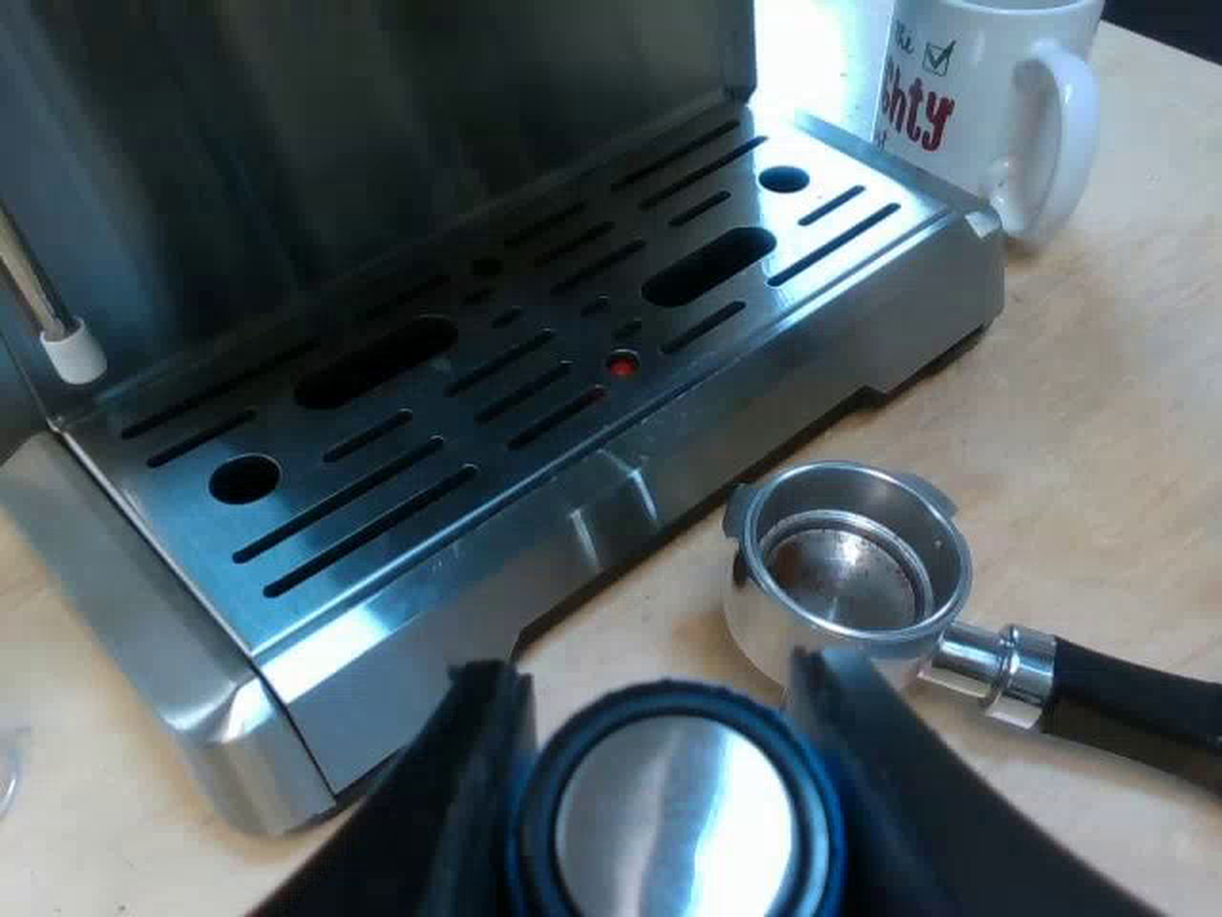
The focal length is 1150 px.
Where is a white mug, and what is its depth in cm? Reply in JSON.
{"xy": [993, 96], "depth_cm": 45.6}
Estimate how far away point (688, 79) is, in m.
0.45
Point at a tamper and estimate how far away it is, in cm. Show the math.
Position in the image: (669, 822)
Edges: (520, 798), (837, 798)
Span in pixels = 837 - 520 = 317 px
Real span: about 2.5 cm
Distance from the camera = focal length * real span / span in pixels = 1150 * 2.5 / 317 = 9.1 cm
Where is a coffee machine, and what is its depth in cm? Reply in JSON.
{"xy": [382, 153], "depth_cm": 37.1}
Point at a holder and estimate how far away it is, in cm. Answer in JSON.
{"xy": [850, 583], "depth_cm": 31.5}
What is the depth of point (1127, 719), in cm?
30.2
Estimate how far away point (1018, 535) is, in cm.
38.3
